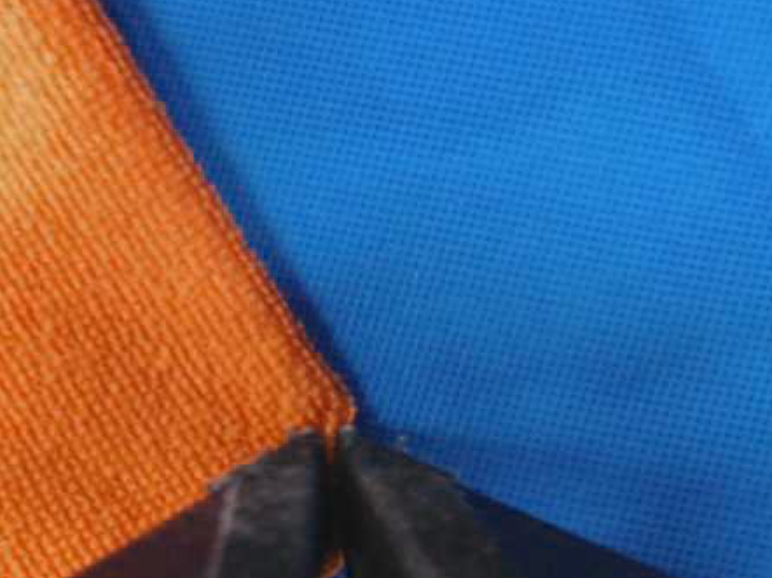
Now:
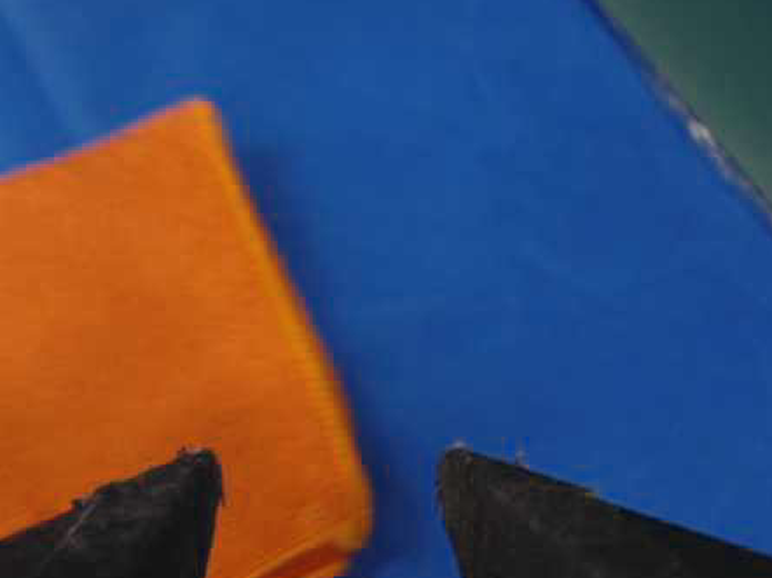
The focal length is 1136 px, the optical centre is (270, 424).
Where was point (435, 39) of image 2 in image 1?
out of view
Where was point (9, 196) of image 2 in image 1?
out of view
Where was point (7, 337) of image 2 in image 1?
out of view
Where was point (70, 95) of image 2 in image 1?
out of view
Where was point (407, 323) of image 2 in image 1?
out of view
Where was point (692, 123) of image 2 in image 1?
out of view
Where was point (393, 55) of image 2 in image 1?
out of view
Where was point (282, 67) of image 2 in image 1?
out of view
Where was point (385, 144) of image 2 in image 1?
out of view
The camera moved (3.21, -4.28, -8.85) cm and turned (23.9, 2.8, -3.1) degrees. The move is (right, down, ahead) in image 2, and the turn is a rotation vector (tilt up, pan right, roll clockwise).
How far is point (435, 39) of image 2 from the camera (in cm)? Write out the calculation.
In image 1: out of view, so can't triangulate
Estimated depth ~ 36.0 cm
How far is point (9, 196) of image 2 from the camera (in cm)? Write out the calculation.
In image 1: out of view, so can't triangulate
Estimated depth ~ 32.3 cm
